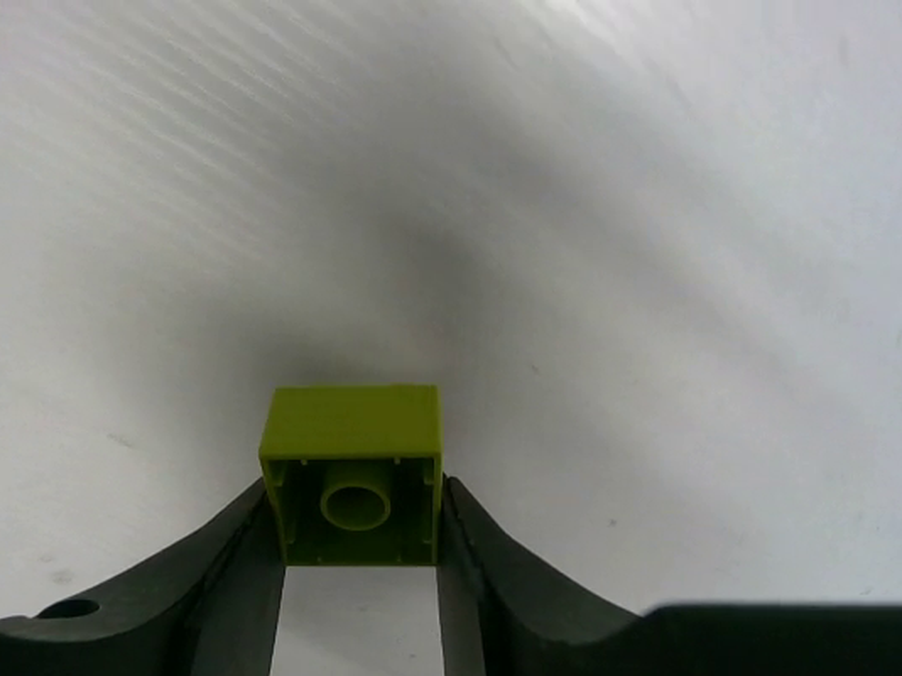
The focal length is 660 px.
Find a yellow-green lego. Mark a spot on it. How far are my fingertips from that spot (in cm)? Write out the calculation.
Where the fingertips would meet: at (362, 489), depth: about 14.9 cm
Yellow-green lego: at (350, 455), depth: about 11.9 cm
Ahead = object depth - fingertip depth = 11.9 - 14.9 = -3.0 cm
Right of the fingertips: about -0.1 cm
Down from the fingertips: about -0.9 cm
Distance = sqrt(ahead^2 + right^2 + down^2) = sqrt((-3.0)^2 + (-0.1)^2 + (-0.9)^2) = 3.1 cm
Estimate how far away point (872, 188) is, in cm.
12.0
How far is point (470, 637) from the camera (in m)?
0.086
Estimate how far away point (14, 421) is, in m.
0.156
